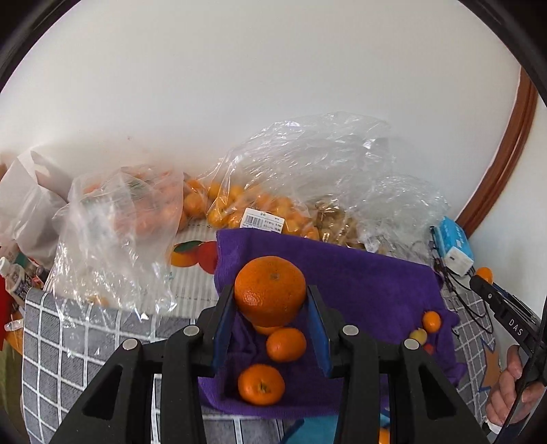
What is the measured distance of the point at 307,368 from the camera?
0.617 feet

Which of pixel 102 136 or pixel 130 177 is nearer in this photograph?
pixel 130 177

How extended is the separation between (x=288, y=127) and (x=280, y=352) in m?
0.254

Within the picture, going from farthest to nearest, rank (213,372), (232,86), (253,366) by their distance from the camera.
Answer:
(232,86) → (253,366) → (213,372)

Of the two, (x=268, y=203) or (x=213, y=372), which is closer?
(x=213, y=372)

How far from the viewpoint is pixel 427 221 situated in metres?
0.343

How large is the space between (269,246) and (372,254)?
0.495 ft

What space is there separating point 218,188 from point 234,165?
0.039 metres

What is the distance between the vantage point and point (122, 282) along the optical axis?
18.5 centimetres

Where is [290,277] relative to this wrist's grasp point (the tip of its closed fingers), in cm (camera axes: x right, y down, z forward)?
(1.1, -1.4, -2.3)

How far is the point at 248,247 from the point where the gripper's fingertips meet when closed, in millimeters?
123

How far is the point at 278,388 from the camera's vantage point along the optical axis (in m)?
0.146

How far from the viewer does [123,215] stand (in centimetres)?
20.1

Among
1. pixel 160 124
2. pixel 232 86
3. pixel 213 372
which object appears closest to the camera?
pixel 213 372

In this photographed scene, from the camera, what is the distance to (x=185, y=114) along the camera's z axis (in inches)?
10.26

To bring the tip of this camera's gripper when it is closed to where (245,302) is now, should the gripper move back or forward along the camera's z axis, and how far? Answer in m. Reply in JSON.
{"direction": "back", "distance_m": 0.030}

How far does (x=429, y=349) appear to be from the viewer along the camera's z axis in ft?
0.651

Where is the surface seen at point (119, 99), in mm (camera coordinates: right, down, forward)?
(-238, -219, 214)

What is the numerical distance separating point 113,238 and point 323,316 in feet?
0.759

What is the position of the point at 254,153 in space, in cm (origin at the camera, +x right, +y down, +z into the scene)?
(-2.2, -11.6, 27.6)

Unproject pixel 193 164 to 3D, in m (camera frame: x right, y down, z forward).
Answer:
(-0.126, -0.121, 0.316)

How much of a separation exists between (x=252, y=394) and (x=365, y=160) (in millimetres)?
351

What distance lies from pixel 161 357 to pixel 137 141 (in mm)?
348

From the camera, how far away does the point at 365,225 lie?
303 millimetres

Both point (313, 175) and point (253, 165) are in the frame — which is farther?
point (313, 175)

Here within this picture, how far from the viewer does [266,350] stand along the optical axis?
194 mm

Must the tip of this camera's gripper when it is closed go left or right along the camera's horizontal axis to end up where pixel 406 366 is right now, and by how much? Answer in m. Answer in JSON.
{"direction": "right", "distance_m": 0.047}
